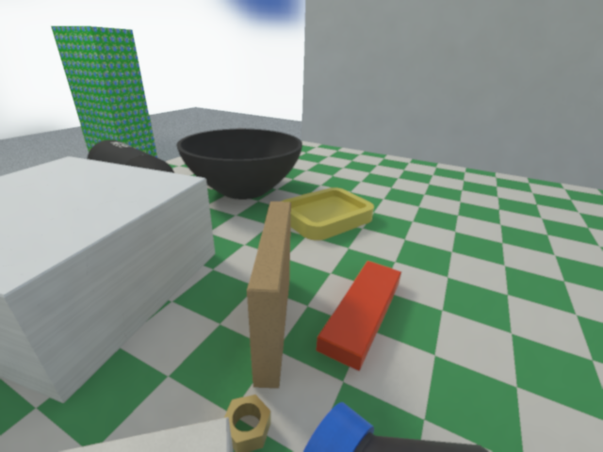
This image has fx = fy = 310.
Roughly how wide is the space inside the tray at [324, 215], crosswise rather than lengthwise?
2.1 inches
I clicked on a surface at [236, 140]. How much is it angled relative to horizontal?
67 degrees
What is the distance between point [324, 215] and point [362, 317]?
5.9 inches
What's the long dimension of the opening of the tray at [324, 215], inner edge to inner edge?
2.9 inches
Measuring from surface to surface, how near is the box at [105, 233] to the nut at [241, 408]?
3.1 inches
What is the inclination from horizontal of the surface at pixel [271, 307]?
90 degrees
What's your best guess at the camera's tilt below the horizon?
29 degrees
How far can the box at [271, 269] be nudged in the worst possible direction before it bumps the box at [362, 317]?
0.8 inches
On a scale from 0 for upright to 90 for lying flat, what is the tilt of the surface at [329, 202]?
89 degrees
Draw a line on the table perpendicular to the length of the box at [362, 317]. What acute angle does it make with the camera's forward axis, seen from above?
61 degrees
